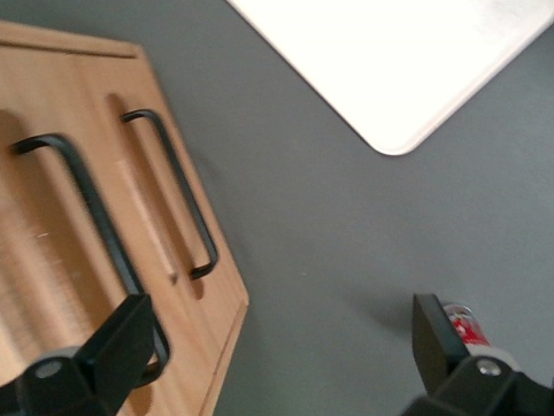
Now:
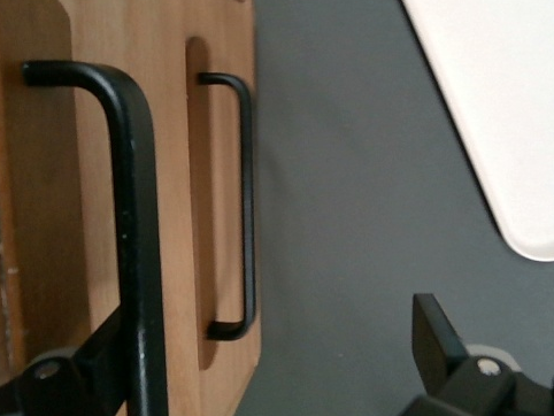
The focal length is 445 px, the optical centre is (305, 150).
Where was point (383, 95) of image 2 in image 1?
[258, 83]
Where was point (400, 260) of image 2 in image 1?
[316, 190]
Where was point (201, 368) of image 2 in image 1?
[196, 299]
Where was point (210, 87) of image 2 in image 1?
[133, 122]
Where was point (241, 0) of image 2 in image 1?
[134, 56]
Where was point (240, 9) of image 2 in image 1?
[136, 62]
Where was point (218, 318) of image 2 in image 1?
[196, 266]
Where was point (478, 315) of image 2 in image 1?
[382, 206]
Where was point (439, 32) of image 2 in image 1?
[277, 27]
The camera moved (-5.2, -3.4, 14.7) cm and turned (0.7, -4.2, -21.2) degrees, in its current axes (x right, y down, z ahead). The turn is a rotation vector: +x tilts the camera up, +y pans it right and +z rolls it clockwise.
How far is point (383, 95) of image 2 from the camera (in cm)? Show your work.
Same point in image 1: (258, 83)
Lens distortion: small
Corrected for the turn = (258, 83) rotated by (-0.7, 4.2, 21.2) degrees = (316, 82)
Shift in x = 316 − 383 = -67 px
Pixels from centre = 316 − 305 = 11 px
Depth = (focal length × move right − pixels from centre × move ahead) ÷ shift = (445 × (-5.2) − 11 × 14.7) ÷ (-67) = (-2314 − 161.7) ÷ (-67) = -2475.7 ÷ (-67) = 37.0 cm
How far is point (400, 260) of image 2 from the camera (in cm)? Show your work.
Same point in image 1: (316, 190)
Lens distortion: small
Corrected for the turn = (316, 190) rotated by (-0.7, 4.2, 21.2) degrees = (332, 203)
Shift in x = 332 − 400 = -68 px
Pixels from centre = 332 − 305 = 27 px
Depth = (focal length × move right − pixels from centre × move ahead) ÷ shift = (445 × (-5.2) − 27 × 14.7) ÷ (-68) = (-2314 − 396.9) ÷ (-68) = -2710.9 ÷ (-68) = 39.9 cm
